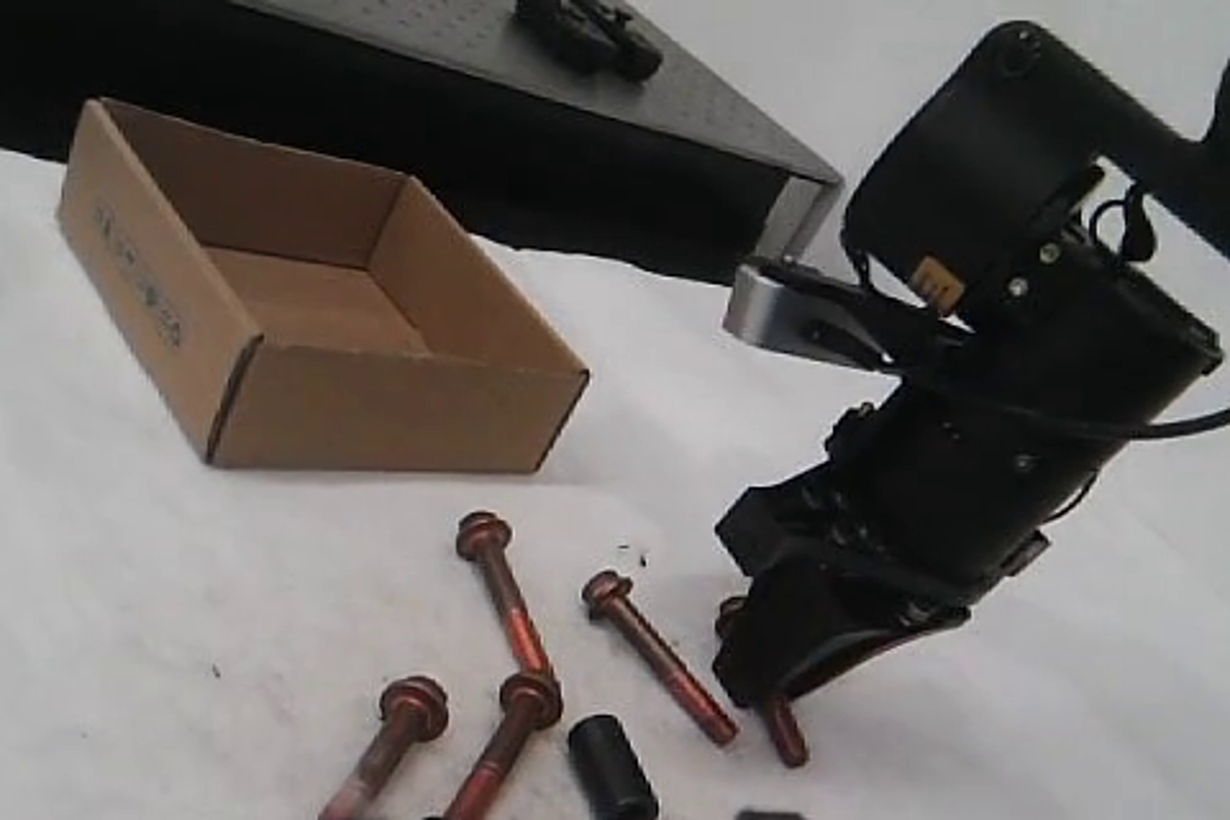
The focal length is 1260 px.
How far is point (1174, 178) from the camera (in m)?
0.306
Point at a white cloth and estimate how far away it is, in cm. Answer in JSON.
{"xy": [55, 667], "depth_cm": 30.3}
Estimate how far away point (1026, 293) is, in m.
0.322
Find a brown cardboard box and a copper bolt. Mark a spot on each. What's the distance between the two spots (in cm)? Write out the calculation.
Brown cardboard box: at (311, 313), depth ≈ 50.4 cm
Copper bolt: at (608, 590), depth ≈ 42.4 cm
Offset in the image plane ≈ 15.8 cm
Depth offset = 50.4 - 42.4 = 8.0 cm
Distance = √(offset in the image plane² + depth offset²) = √(15.8² + 8.0²) = 17.7 cm
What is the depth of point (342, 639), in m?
0.359
